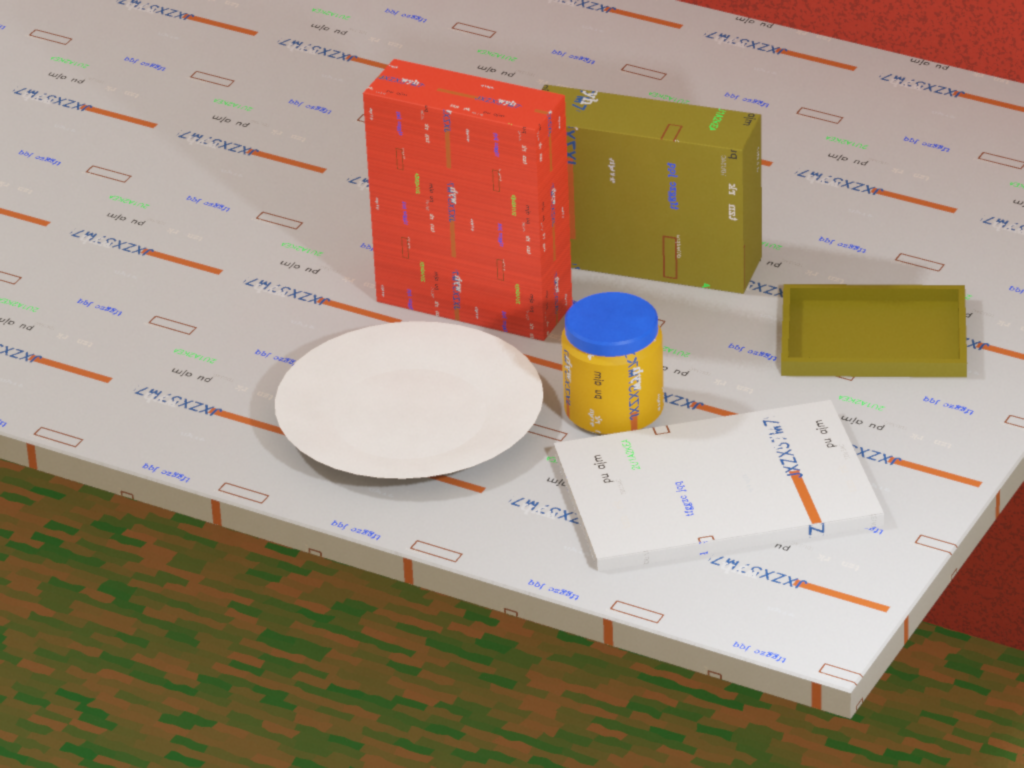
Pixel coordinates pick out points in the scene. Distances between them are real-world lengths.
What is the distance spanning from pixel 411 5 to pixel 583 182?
1.669ft

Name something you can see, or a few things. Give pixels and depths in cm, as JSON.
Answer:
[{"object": "box", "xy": [469, 198], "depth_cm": 384.8}, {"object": "jar", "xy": [612, 363], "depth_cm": 373.6}]

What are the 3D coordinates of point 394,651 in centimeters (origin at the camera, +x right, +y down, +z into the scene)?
(-12.2, 27.7, 464.0)

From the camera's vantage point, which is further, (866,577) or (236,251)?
(236,251)

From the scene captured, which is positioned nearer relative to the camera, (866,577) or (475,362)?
(866,577)

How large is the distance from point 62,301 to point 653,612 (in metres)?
0.695

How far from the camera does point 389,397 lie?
12.583ft

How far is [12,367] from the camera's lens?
3.900 meters

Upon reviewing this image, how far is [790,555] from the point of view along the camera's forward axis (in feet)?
11.948

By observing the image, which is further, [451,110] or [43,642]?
[43,642]

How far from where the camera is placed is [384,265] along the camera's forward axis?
3932 mm

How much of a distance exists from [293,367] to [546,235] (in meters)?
0.245

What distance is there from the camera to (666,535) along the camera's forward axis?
3.649 m

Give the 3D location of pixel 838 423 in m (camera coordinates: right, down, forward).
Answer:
(0.274, 0.033, 3.766)

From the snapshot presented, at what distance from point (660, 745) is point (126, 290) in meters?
0.838

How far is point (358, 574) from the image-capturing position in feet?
15.577

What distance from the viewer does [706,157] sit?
3877 mm

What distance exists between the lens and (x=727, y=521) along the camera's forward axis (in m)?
3.661
